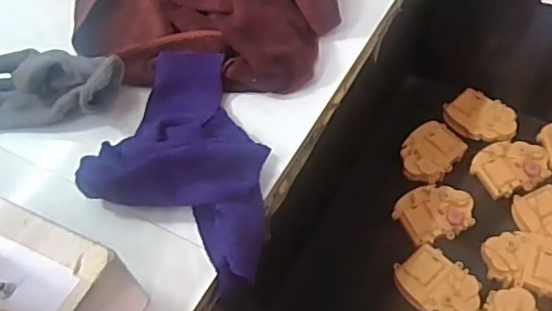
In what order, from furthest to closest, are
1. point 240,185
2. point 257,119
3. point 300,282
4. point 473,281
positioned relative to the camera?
1. point 300,282
2. point 473,281
3. point 257,119
4. point 240,185

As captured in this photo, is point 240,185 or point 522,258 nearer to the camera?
point 240,185

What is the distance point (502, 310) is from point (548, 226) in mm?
130

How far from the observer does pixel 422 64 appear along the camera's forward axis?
0.815 m

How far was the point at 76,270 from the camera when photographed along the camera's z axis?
316 mm

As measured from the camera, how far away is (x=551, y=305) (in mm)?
618

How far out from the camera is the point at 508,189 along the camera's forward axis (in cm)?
70.1

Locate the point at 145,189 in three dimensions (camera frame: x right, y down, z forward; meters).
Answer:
(-0.094, 0.024, 0.408)

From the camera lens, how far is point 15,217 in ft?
1.097

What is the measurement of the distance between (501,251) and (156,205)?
1.429ft

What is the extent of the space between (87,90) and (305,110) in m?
0.172

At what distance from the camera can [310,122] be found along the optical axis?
44.7cm

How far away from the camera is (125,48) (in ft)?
1.570

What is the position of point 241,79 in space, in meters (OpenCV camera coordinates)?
(-0.028, -0.063, 0.454)

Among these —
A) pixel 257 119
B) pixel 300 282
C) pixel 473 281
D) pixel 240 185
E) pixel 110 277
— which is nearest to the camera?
pixel 110 277

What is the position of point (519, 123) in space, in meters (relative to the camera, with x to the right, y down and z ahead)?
(0.356, -0.047, 0.780)

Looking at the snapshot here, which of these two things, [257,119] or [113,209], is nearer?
[113,209]

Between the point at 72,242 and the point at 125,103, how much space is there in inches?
7.28

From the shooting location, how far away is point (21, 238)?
1.100 ft

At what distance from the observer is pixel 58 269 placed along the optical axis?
319mm

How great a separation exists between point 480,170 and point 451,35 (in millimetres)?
193

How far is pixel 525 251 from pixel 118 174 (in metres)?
0.486

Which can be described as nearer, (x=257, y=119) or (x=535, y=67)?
(x=257, y=119)
